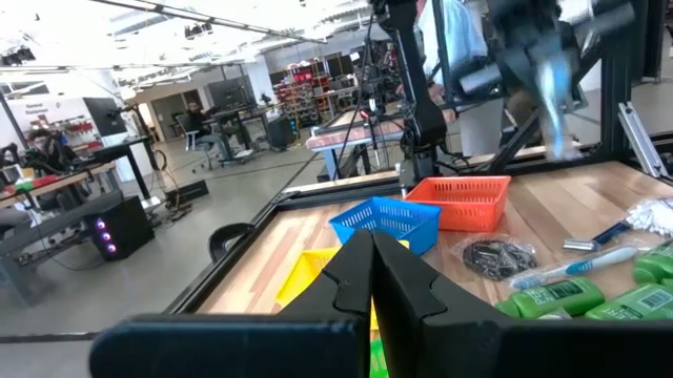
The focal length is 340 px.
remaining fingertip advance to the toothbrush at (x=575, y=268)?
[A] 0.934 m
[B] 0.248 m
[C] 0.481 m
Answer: B
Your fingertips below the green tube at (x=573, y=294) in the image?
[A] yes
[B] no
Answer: B
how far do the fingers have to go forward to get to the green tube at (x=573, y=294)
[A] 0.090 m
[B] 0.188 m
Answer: B
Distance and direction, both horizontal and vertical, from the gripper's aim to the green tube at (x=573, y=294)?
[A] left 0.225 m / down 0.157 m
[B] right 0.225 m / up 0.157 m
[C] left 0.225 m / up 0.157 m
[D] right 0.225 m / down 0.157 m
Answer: D
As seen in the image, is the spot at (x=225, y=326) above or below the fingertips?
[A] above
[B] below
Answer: B
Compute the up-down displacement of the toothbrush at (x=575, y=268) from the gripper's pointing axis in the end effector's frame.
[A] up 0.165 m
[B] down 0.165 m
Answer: B
